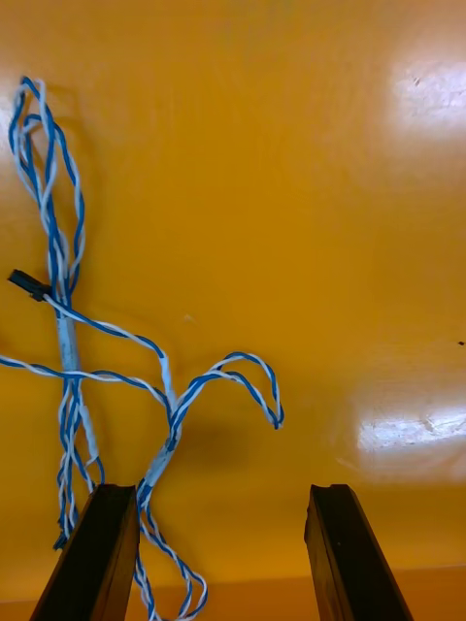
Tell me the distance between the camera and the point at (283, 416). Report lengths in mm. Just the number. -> 131
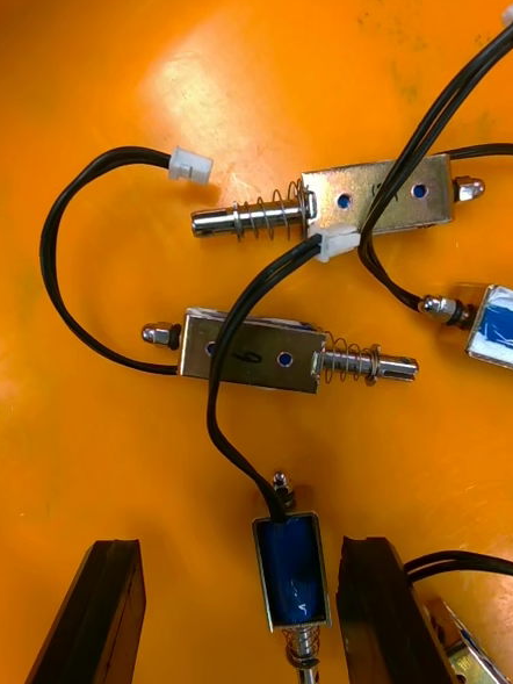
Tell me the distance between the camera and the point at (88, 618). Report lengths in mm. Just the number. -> 80
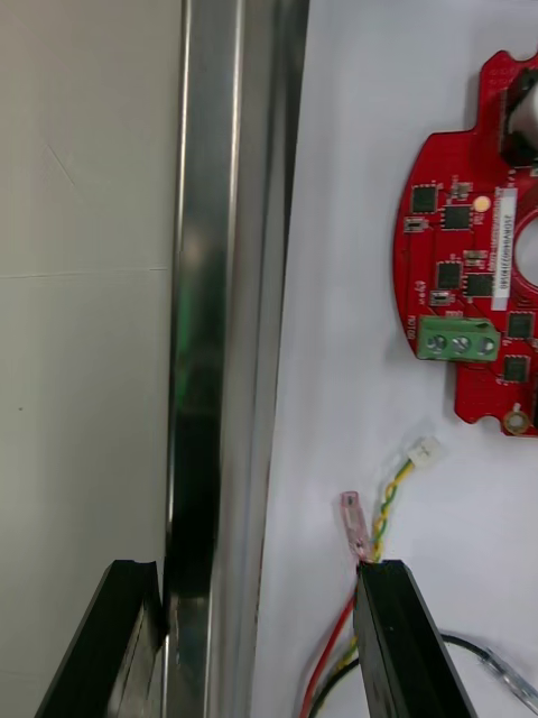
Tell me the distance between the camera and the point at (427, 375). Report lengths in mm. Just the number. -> 115
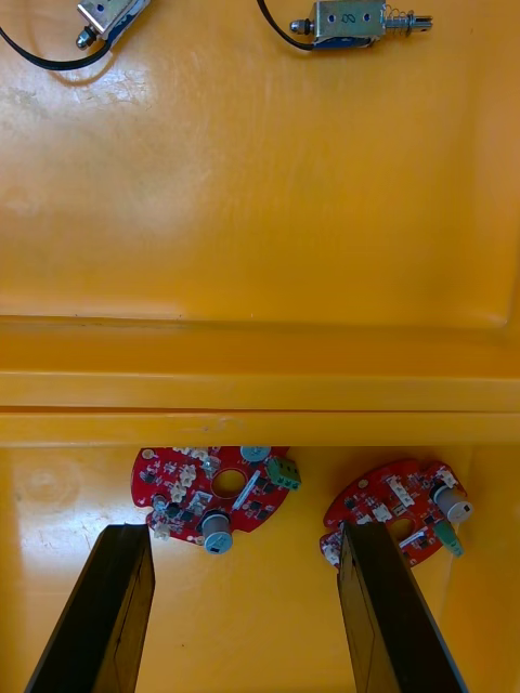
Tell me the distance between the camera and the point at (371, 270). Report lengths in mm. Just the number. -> 223
